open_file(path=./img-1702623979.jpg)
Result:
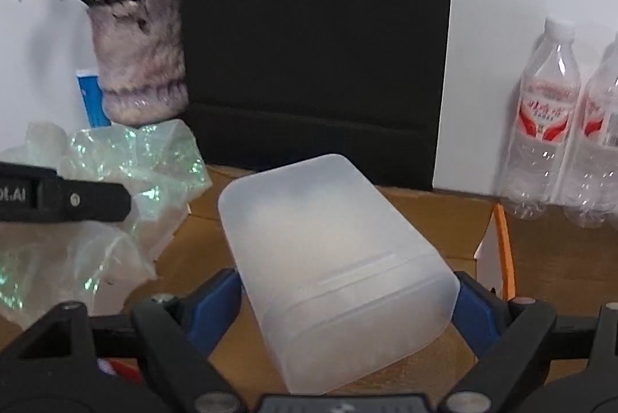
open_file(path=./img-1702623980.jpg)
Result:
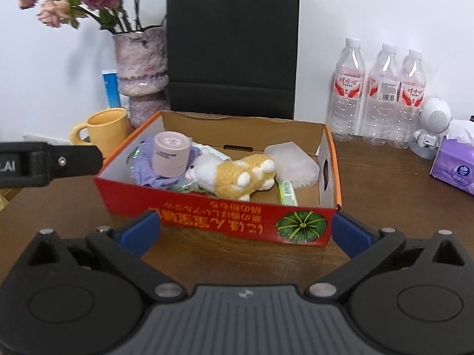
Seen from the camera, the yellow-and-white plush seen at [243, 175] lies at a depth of 35.6cm.
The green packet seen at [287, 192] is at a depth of 34.3cm.
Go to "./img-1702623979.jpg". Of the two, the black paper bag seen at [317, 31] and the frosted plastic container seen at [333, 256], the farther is the black paper bag.
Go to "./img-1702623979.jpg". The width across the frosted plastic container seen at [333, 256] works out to 5.5cm.
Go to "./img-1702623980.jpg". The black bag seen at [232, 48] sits 45.2cm from the camera.
